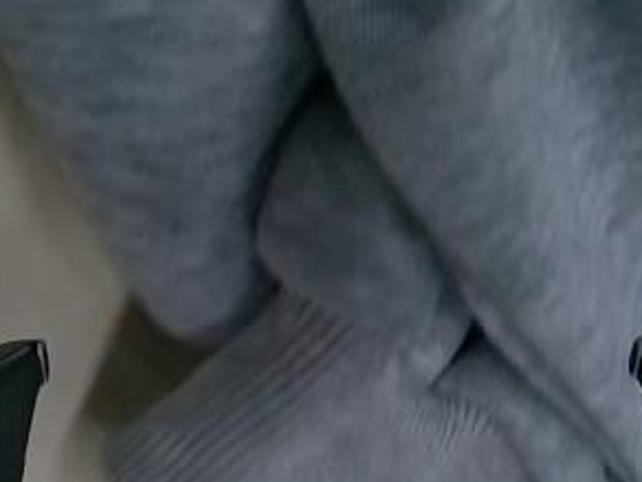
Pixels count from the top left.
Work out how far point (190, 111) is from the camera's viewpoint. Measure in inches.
Looks like 3.9 inches.
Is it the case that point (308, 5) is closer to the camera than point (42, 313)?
yes
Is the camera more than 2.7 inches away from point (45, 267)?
yes
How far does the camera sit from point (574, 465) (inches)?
About 5.3 inches.
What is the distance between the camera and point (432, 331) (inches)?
Point (432, 331) sits about 4.5 inches away.
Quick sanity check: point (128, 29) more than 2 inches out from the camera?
yes
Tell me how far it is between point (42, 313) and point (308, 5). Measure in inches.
approx 2.2 inches
